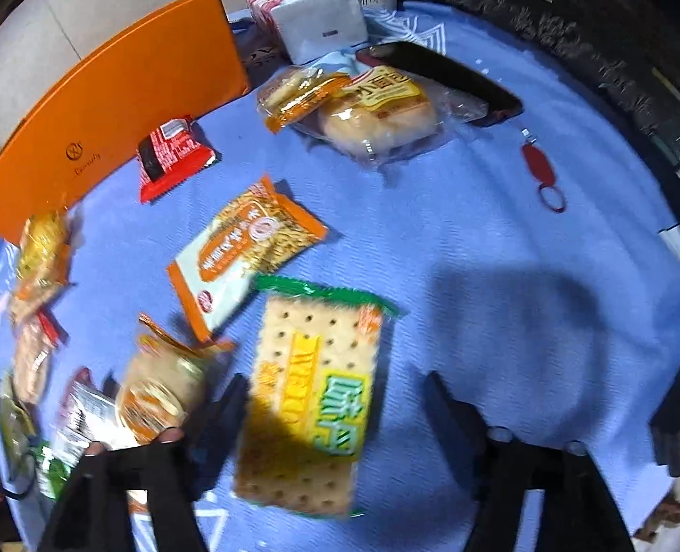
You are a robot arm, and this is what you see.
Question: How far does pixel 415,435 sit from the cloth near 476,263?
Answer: They're about 0.088 meters apart.

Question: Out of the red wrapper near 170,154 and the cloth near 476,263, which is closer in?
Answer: The cloth is nearer the lens.

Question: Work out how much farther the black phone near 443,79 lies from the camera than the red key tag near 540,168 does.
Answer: Depth difference is 0.042 meters.

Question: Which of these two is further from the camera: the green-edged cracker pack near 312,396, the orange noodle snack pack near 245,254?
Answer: The orange noodle snack pack, it's more distant.

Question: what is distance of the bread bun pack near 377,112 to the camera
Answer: Maybe 0.143 meters.

